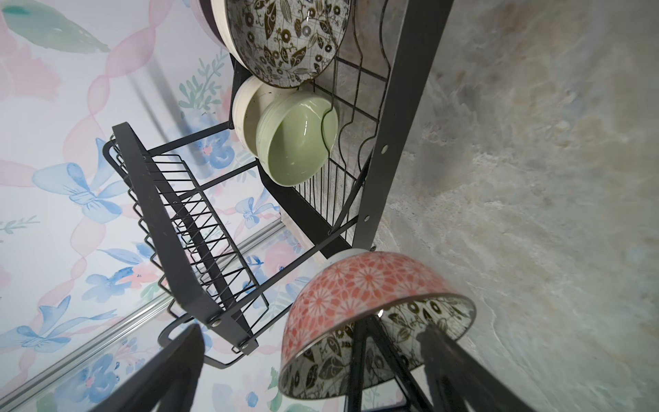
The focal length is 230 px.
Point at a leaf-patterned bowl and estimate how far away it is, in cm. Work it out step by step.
Location: (287, 35)
Endpoints: (234, 44), (340, 44)
Size in pixels = 340 - 234 = 106 px
Physical size ≈ 11.0 cm
Distance = focal length × physical size / size in pixels = 230 × 11.0 / 106 = 23.9 cm
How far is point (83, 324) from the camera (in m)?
0.589
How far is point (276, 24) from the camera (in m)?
0.241
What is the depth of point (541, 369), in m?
0.249
